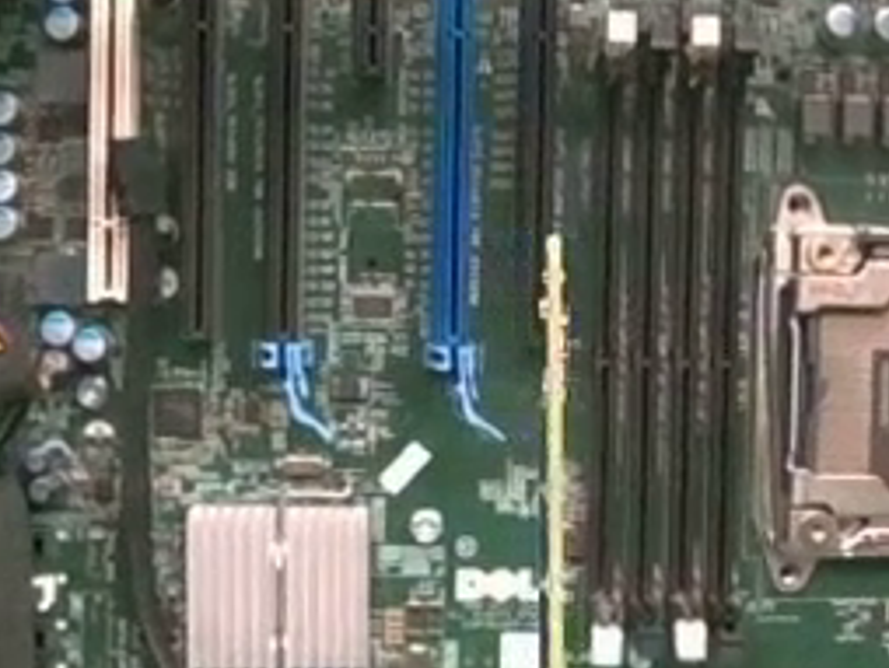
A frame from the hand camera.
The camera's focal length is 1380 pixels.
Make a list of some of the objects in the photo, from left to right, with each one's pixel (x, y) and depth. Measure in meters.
black RAM slot: [610, 547]; 0.349 m
black RAM slot: [638, 173]; 0.348 m
black RAM slot: [673, 187]; 0.349 m
black RAM slot: [708, 239]; 0.350 m
black RAM slot: [726, 103]; 0.348 m

